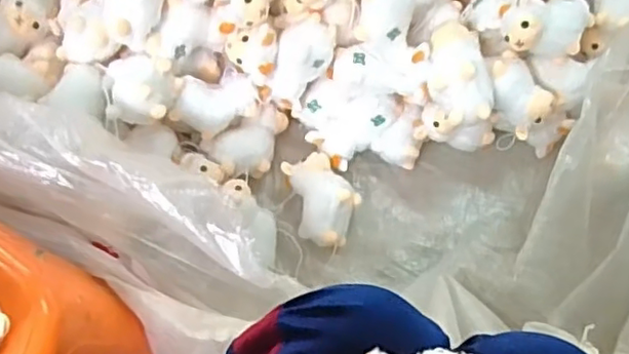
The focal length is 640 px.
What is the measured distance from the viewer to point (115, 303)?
1.925ft

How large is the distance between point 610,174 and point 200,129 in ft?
1.64

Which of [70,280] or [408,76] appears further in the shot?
[408,76]

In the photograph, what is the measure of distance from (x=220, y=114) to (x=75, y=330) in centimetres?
36.7

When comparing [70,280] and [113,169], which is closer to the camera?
[70,280]

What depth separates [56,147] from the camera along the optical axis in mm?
623

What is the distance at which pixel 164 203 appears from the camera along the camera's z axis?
0.62m

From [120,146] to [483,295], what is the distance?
0.41 metres

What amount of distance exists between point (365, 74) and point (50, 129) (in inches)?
14.32

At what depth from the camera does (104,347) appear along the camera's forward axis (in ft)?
1.83

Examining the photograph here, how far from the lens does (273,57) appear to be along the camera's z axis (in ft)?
2.59

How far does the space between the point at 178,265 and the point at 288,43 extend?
1.000 feet

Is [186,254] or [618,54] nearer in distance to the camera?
[186,254]

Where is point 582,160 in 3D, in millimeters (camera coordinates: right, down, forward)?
(308, -18, 737)

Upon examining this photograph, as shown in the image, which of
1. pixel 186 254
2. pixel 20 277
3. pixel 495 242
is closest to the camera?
pixel 20 277

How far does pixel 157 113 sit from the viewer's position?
2.400 feet

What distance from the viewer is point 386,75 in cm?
78.4

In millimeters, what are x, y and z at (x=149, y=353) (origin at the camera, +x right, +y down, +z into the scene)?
(-163, 174, 629)

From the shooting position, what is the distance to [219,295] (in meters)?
0.65

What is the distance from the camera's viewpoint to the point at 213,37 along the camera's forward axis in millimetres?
785

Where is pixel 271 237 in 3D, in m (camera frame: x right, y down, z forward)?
(-0.052, 0.074, 0.779)

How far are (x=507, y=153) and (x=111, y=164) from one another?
1.723 ft

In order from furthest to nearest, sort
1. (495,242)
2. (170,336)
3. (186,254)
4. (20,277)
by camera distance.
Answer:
(495,242) → (186,254) → (170,336) → (20,277)
